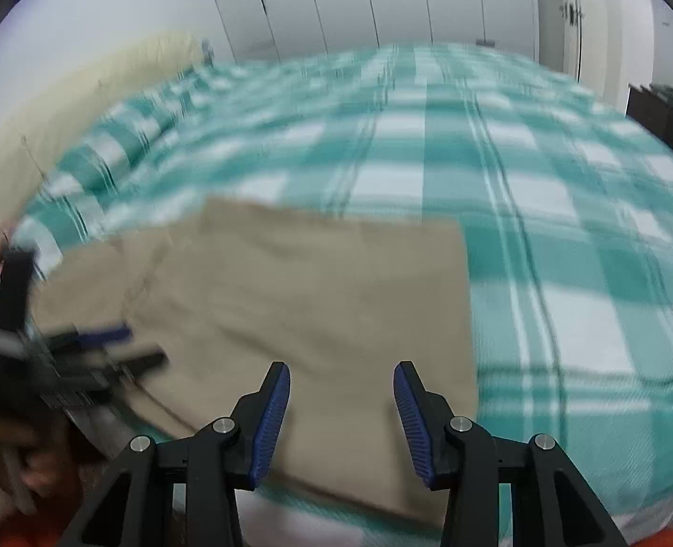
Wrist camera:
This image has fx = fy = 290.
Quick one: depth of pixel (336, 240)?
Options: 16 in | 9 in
9 in

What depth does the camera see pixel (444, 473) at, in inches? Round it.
2 in

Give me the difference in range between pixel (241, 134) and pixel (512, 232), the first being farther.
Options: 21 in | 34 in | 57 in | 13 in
13 in

